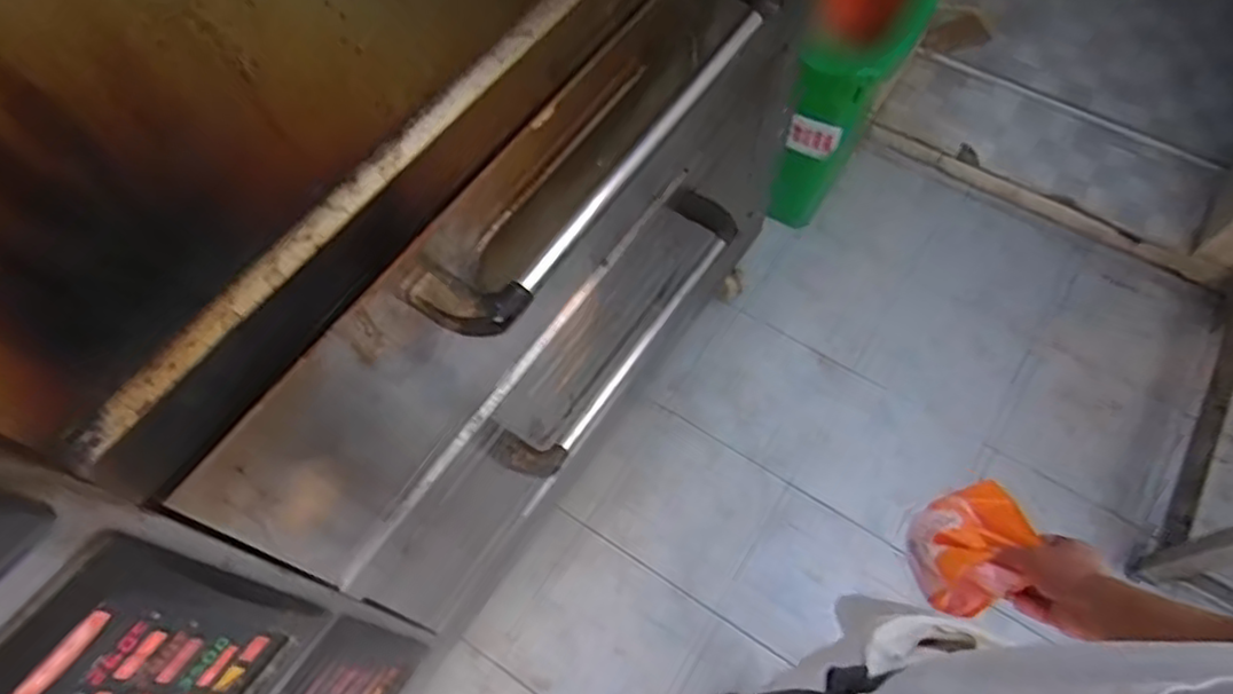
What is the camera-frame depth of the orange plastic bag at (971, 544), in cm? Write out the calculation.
Opposite edges: (917, 584), (1029, 520)
Actual span parallel to the image plane ≈ 13.4 cm
Span in pixels = √((1029 − 917)² + (584 − 520)²) = 129 px
Focal length ≈ 740 px
Depth = focal length × actual span / span in pixels = 740 × 13.4 / 129 = 76.9 cm
